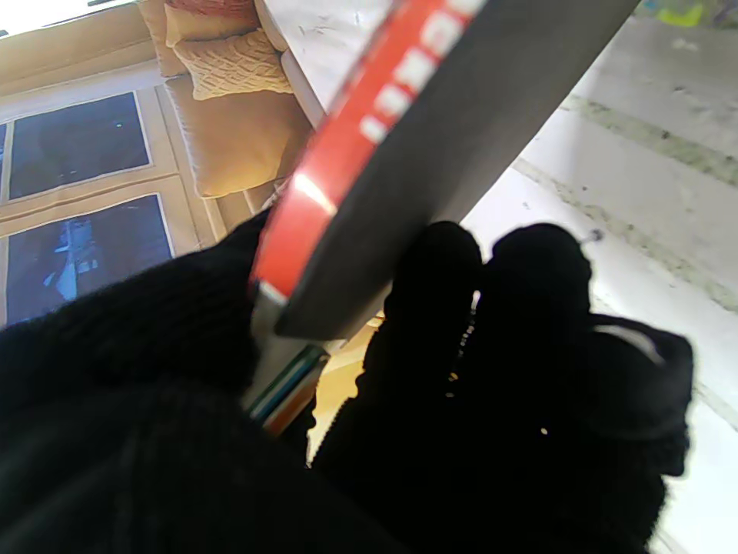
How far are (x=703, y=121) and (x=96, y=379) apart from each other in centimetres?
18.8

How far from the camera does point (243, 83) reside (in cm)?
75.3

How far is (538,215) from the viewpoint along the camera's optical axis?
245 millimetres

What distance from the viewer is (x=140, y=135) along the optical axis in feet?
2.201

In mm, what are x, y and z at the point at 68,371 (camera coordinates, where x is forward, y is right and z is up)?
(53, -41, -13)

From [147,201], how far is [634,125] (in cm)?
59.9

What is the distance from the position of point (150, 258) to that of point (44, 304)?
140mm

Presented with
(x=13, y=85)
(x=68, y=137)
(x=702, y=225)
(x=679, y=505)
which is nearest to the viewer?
(x=702, y=225)

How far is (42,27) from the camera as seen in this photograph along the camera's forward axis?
2.540ft

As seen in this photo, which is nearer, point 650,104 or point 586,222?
point 650,104

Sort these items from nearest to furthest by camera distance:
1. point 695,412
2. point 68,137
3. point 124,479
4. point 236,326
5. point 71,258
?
point 124,479
point 236,326
point 695,412
point 71,258
point 68,137

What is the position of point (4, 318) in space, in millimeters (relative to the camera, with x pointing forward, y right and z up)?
(474, -453, -51)

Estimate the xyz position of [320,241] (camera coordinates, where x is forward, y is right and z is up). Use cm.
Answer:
(7.0, -0.8, 0.6)

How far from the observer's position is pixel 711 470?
20.0 centimetres

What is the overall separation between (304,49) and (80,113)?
468mm

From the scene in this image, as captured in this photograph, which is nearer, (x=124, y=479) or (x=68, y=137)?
(x=124, y=479)

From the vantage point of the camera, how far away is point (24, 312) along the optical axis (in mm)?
479

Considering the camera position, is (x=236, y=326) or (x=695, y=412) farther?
(x=695, y=412)

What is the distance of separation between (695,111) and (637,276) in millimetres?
73

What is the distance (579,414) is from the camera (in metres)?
0.088

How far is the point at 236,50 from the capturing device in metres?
0.822

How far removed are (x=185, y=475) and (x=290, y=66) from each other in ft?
2.784

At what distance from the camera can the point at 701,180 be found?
0.158 m
